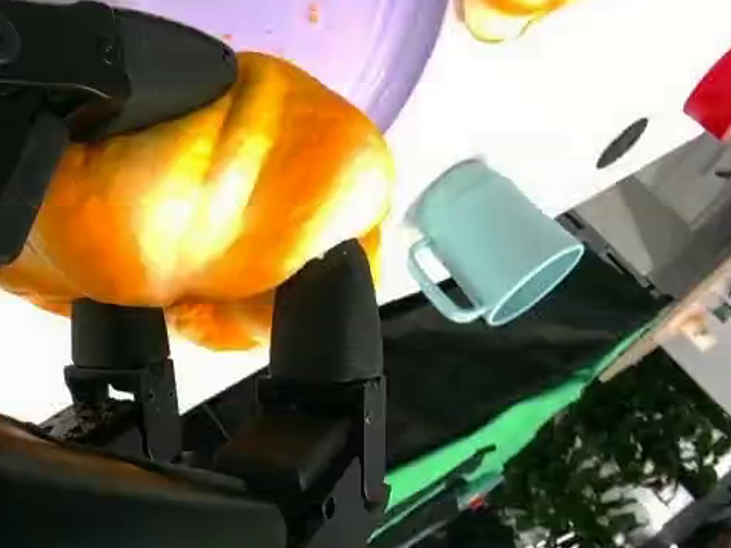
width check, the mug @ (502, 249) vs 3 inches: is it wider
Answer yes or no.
Yes
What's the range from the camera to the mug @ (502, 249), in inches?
15.0 inches or so.
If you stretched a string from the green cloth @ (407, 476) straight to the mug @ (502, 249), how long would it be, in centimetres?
It comes to 49.3 centimetres.
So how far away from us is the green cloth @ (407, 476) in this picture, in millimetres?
It's about 816 millimetres away.
